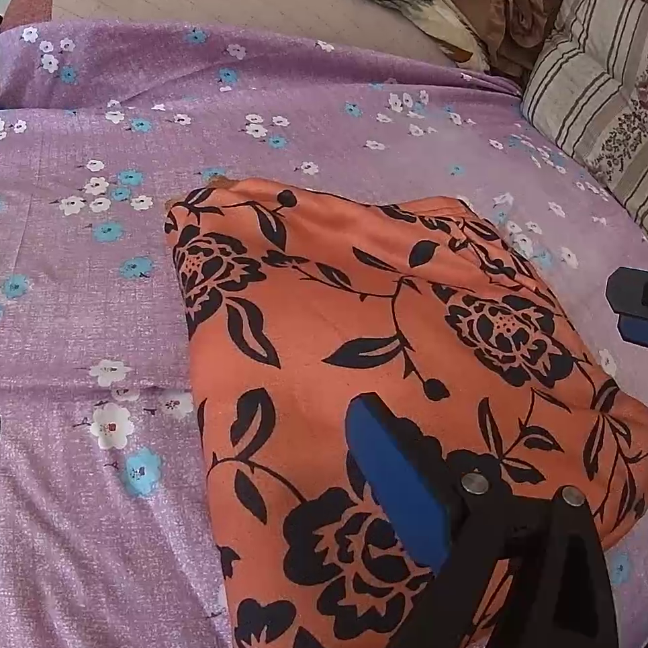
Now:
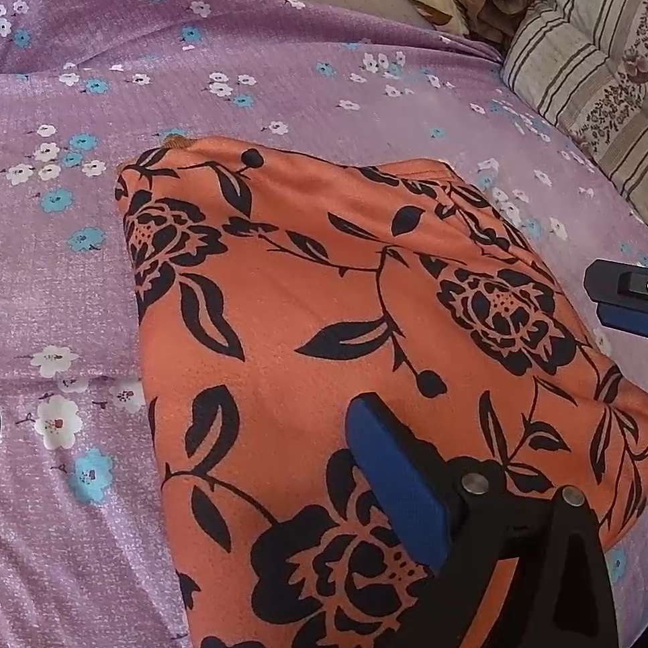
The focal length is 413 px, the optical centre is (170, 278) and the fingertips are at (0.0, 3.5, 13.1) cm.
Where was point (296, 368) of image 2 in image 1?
[322, 374]
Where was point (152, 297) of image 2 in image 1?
[201, 316]
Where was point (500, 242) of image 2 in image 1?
[507, 271]
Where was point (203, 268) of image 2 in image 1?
[246, 293]
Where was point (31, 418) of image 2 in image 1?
[87, 421]
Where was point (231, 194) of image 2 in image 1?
[268, 230]
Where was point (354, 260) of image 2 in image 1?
[373, 287]
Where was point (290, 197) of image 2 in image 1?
[320, 233]
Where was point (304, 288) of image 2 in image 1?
[331, 310]
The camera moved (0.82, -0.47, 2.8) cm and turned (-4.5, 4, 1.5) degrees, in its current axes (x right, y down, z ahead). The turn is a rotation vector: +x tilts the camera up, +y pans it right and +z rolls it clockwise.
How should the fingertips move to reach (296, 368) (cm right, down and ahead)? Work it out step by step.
In image 1: (322, 374)
Lens distortion: too large to triangulate
Depth ≈ 11.9 cm
Right of the camera ≈ 3.8 cm
Down from the camera ≈ 2.7 cm
From the fingertips = (right, down, depth) - fingertips = (3.8, 2.7, 11.9) - (0.0, 3.5, 13.1) = (3.8, -0.8, -1.2) cm
Would closing now pinch that exact spot? maybe
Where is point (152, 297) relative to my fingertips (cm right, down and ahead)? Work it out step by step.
In image 1: (201, 316)
Lens distortion: small
With the camera's turn undone = (201, 316) rotated by (4.5, -4, -1.5) degrees = (173, 283)
Parallax in x = 173 - 152 = 21 px
Pixels from centre = 173 - 170 = 3 px
Depth = (focal length * move right - pixels from centre * move ahead) / parallax = (413 * 0.82 - 3 * 2.8) / 21 = (338.66 - 8.4) / 21 = 330.26 / 21 = 15.7 cm
Right of the camera = (x - centre x) * depth / focal length = (152 - 170) * 15.7 / 413 = -0.7 cm
Down from the camera = (y - centre y) * depth / focal length = (297 - 278) * 15.7 / 413 = 0.7 cm
From the fingertips = (right, down, depth) - fingertips = (-0.7, 0.7, 15.7) - (0.0, 3.5, 13.1) = (-0.7, -2.8, 2.6) cm
Would closing now pinch that exact spot? no
